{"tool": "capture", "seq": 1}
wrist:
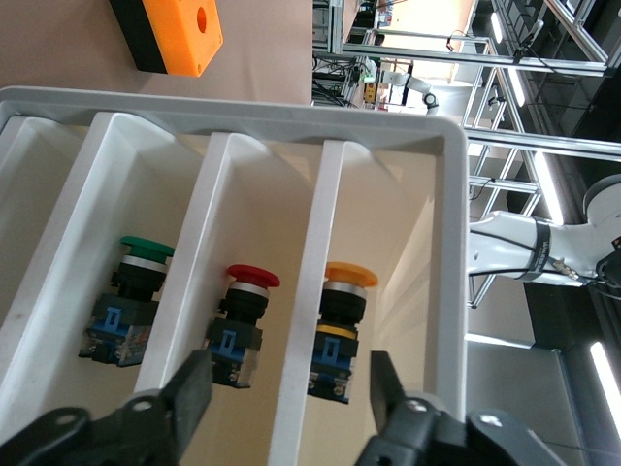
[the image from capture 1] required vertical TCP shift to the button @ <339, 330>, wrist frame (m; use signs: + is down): -0.005
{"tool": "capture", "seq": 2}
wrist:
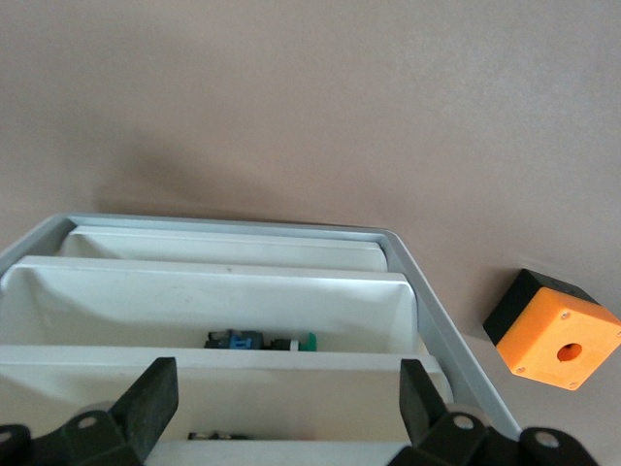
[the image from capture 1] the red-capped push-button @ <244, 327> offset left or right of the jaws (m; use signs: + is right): -0.035
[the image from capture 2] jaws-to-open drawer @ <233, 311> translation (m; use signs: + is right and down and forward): [-0.046, -0.002, +0.099]
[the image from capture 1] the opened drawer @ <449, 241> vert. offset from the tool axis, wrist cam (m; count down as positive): -0.058
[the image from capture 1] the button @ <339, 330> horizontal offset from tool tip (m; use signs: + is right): +0.025
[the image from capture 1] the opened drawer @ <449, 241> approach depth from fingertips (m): 0.023
